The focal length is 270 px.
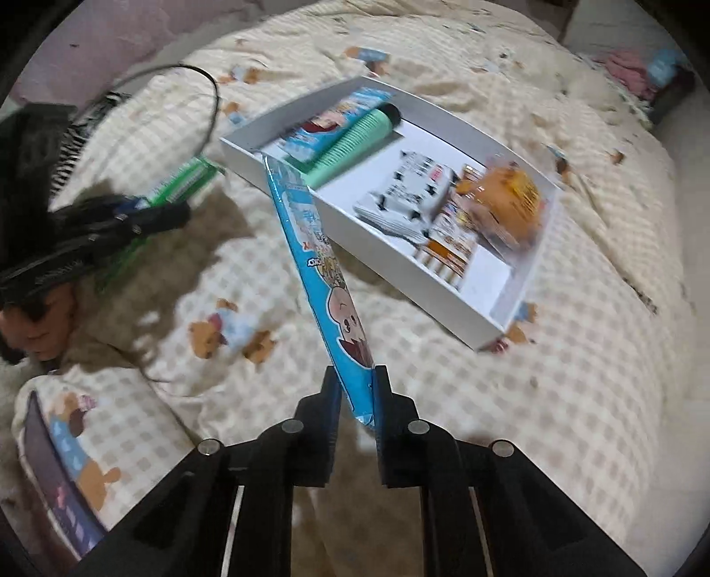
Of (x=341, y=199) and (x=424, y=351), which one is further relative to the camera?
(x=341, y=199)

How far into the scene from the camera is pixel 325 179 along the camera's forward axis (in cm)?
20.7

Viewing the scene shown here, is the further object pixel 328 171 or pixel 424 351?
pixel 328 171

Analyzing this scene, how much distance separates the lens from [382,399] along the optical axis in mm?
91

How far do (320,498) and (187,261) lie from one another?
188 mm

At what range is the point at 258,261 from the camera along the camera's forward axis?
19.5 cm

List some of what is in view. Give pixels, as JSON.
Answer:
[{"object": "blue snack packet", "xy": [320, 266]}]

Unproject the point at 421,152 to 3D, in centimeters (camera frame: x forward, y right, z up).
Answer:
(23.5, 6.3, 14.9)

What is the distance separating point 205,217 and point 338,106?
15.6 cm

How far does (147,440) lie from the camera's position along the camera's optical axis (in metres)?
0.11

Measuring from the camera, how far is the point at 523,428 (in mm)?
105

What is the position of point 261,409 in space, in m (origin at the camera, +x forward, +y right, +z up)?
(0.166, -0.064, -0.071)

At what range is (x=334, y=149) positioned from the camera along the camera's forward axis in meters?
0.20

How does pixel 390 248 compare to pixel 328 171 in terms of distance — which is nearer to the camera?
pixel 390 248

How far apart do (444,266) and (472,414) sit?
3.86 inches

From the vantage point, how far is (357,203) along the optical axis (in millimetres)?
190

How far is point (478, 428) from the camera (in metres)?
0.12

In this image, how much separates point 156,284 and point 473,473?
223mm
